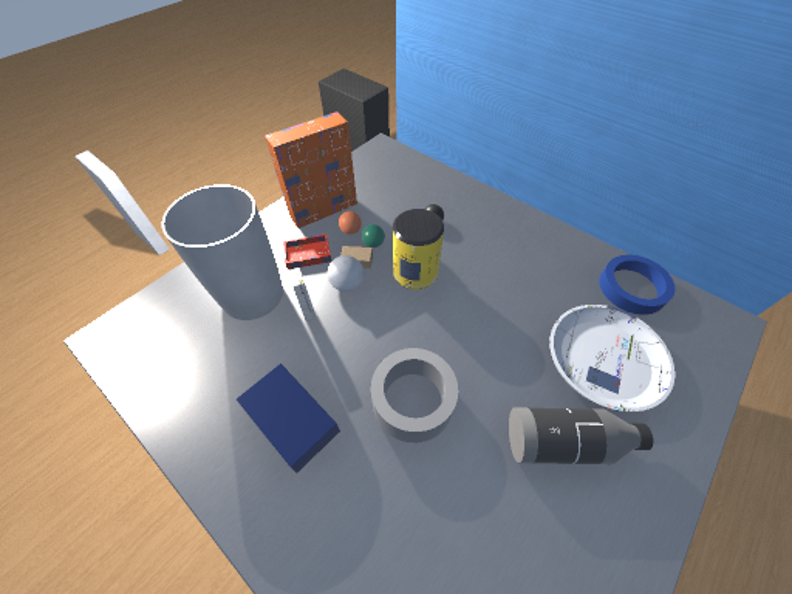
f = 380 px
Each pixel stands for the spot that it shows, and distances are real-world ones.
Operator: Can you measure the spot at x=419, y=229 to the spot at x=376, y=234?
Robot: approximately 11.9cm
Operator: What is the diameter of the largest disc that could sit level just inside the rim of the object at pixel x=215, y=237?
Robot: approximately 10.5cm
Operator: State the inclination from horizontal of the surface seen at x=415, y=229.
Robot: approximately 0 deg
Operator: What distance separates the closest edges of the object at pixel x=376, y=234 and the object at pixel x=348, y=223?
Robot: approximately 1.3cm
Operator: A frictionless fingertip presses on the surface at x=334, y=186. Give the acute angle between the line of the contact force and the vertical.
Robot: approximately 90 deg
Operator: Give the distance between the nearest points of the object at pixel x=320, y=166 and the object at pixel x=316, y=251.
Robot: approximately 4.1cm
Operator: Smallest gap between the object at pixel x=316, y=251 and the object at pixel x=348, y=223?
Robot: approximately 2.6cm
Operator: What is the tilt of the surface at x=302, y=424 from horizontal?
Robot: approximately 0 deg
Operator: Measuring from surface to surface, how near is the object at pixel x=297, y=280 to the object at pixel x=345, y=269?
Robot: approximately 3.8cm
